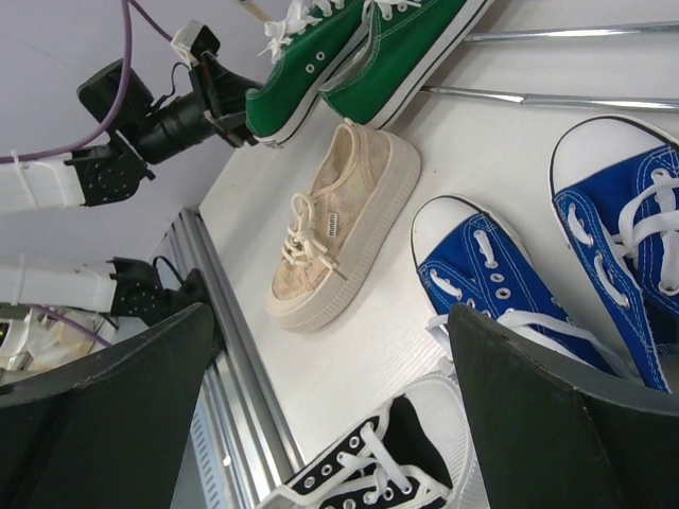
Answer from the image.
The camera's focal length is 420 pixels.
Question: Compute the distance from the fingertips to the green sneaker near <414, 32>.
Answer: around 14.5 in

Question: Tell me how far the end effector's fingertips are from the blue sneaker near <613, 175>.
Answer: around 9.1 in

Question: Do you need to move left to be aligned with the beige sneaker near <364, 182>?
Answer: no

Question: How much more forward travel do the fingers need to be level with the beige sneaker near <364, 182>?
Answer: around 9.6 in

